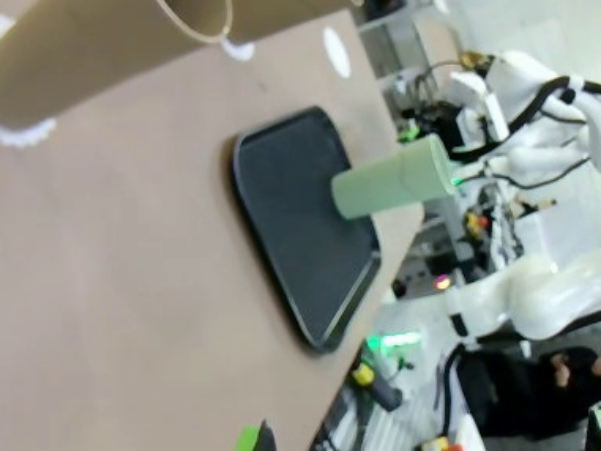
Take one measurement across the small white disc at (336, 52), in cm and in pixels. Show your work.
Real size ~ 9.9 cm
Endpoints: (325, 29), (348, 76)
Apparent size = sqrt((348 - 325)**2 + (76 - 29)**2) = 52 px
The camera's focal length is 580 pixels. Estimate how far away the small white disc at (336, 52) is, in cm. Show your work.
Distance from the camera = focal length * real size / apparent size = 580 * 9.9 / 52 = 110.4 cm
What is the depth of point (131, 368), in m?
0.372
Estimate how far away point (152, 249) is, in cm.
43.1
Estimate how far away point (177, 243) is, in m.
0.464
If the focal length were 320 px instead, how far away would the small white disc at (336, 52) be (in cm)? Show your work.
Distance from the camera = focal length * real size / apparent size = 320 * 9.9 / 52 = 60.9 cm
